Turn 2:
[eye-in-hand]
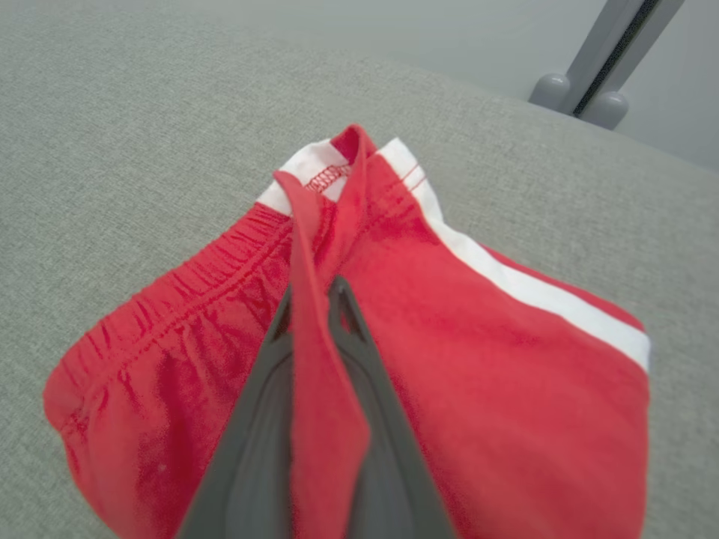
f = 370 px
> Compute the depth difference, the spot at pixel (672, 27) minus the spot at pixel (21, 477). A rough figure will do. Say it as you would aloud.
eleven inches
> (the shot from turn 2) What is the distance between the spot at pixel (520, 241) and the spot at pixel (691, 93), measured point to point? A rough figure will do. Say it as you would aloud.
sixteen inches
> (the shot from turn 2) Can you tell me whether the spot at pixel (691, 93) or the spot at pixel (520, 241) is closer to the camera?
the spot at pixel (520, 241)
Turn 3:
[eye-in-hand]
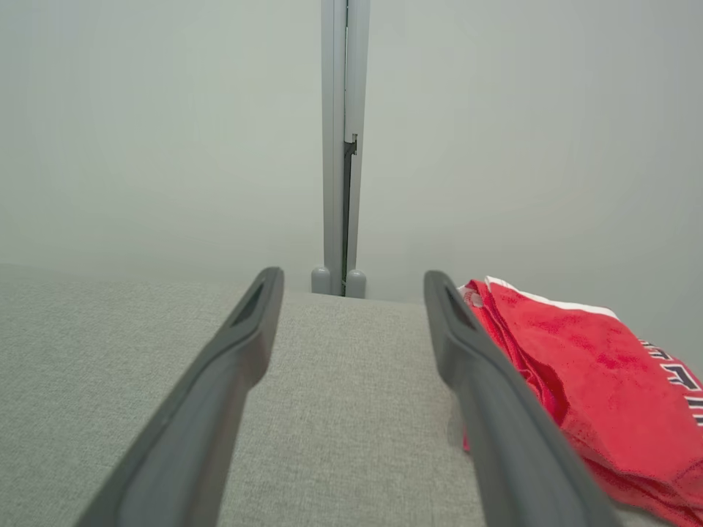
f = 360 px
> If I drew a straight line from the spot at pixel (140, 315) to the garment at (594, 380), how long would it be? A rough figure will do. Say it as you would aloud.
sixteen inches
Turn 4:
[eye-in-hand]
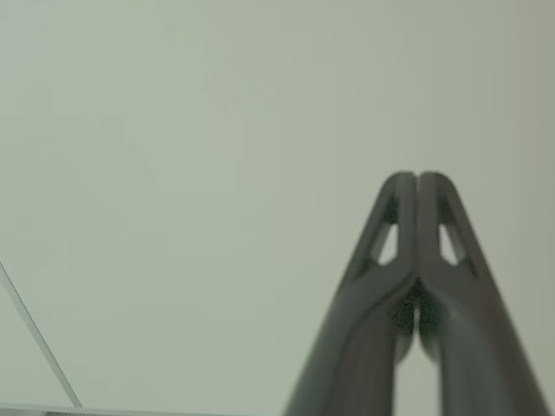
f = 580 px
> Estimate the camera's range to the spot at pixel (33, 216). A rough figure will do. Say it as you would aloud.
forty-one inches
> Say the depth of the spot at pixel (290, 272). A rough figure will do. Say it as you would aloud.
forty inches
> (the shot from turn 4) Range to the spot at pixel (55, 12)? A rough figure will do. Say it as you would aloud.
thirty-one inches
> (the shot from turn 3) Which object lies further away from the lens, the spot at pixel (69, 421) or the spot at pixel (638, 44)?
the spot at pixel (638, 44)
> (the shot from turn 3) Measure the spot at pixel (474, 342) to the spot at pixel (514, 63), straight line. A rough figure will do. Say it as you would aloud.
twenty-two inches
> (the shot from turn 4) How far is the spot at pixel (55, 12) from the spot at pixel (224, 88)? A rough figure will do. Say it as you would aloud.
nine inches
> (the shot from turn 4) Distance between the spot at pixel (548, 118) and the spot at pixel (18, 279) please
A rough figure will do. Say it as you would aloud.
thirty-eight inches
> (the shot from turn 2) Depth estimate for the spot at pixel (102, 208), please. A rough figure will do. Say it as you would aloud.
seven inches
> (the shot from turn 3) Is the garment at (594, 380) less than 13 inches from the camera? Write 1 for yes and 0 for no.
1
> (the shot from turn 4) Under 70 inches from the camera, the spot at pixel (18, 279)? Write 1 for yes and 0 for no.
1
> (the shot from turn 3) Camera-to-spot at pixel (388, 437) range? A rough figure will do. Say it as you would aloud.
ten inches
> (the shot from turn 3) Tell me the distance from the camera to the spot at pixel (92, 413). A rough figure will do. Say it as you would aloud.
ten inches
